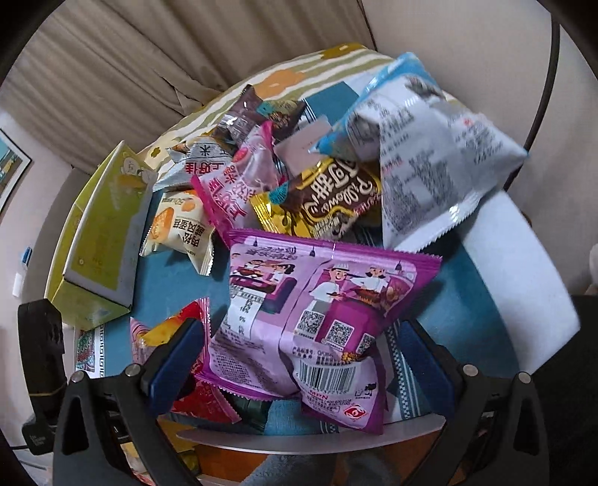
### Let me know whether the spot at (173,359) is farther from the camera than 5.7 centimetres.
Yes.

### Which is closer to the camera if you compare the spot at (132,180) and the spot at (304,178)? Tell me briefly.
Closer: the spot at (304,178)

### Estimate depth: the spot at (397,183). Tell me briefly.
Approximately 10 centimetres.

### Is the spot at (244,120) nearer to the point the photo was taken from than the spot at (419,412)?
No.

